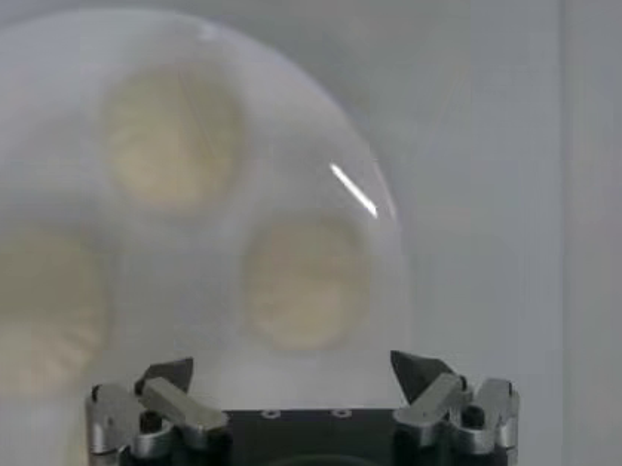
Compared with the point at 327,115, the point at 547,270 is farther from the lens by 0.116 m.
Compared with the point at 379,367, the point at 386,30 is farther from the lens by 0.050 m.
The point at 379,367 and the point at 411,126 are 0.178 m apart.
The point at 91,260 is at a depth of 0.259 m.
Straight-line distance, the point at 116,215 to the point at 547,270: 0.351 m.
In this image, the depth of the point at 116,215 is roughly 0.268 m.
